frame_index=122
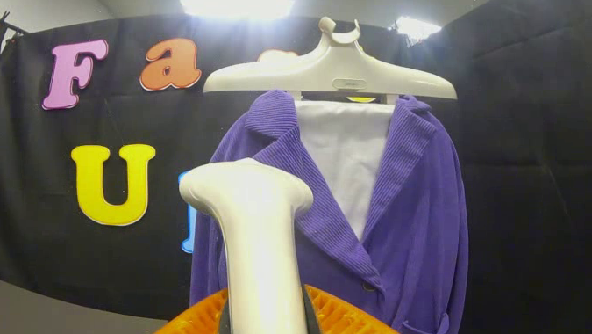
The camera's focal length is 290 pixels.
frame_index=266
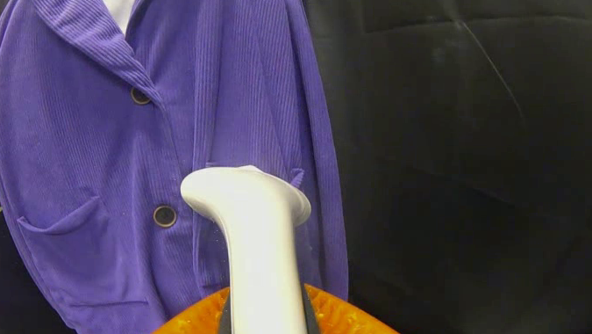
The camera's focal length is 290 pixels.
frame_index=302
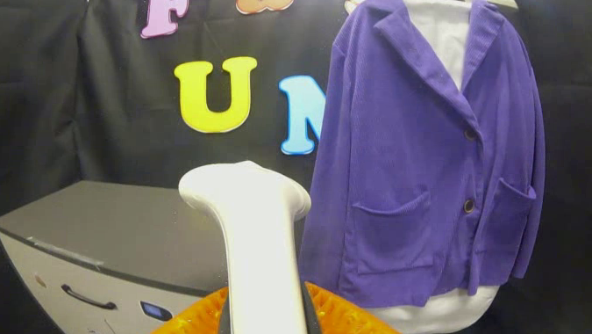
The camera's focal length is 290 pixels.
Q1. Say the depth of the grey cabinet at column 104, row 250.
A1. 297 millimeters.

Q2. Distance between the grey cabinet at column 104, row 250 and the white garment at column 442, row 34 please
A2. 622 millimeters.

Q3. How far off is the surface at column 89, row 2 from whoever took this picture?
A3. 799 millimeters.

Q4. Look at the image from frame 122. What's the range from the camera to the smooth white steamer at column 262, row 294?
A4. 105 millimeters.

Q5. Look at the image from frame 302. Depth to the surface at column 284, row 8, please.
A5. 937 millimeters.

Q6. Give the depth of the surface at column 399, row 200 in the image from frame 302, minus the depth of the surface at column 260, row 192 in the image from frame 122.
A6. 266 millimeters.

